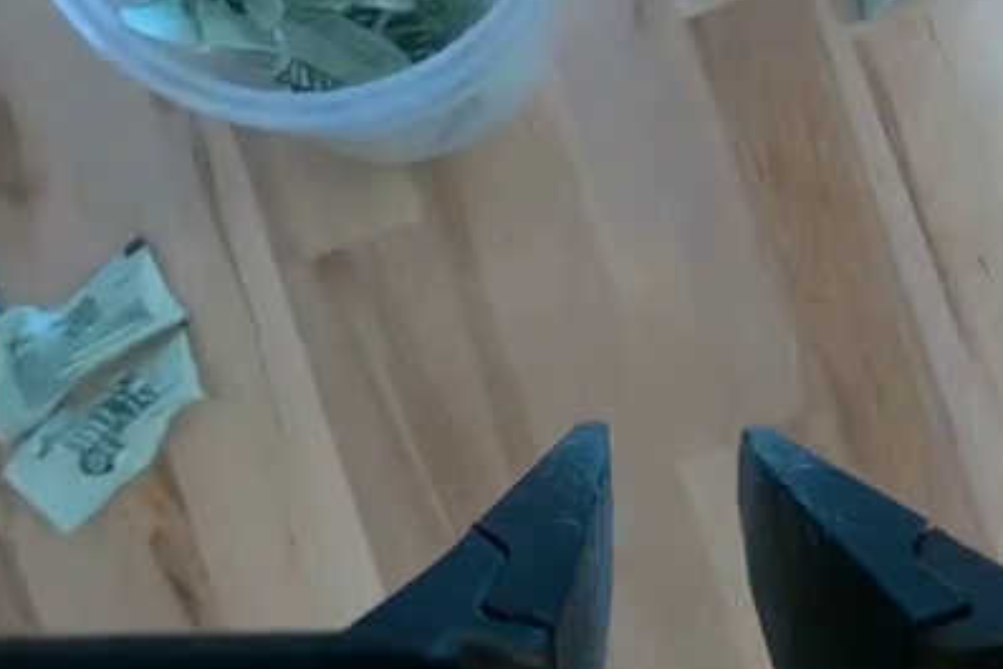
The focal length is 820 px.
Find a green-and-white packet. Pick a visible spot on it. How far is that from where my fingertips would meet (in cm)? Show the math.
Where the fingertips would meet: pixel (688, 455), depth ~ 10.9 cm
Green-and-white packet: pixel (84, 453), depth ~ 22.3 cm
Forward = object depth - fingertip depth = 22.3 - 10.9 = 11.4 cm
Right of the fingertips ~ -15.4 cm
Down from the fingertips ~ 1.9 cm
Distance = sqrt(forward**2 + right**2 + down**2) = sqrt(11.4**2 + (-15.4)**2 + 1.9**2) = 19.3 cm
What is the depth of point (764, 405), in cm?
23.1
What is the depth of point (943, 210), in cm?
23.5
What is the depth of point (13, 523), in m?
0.23
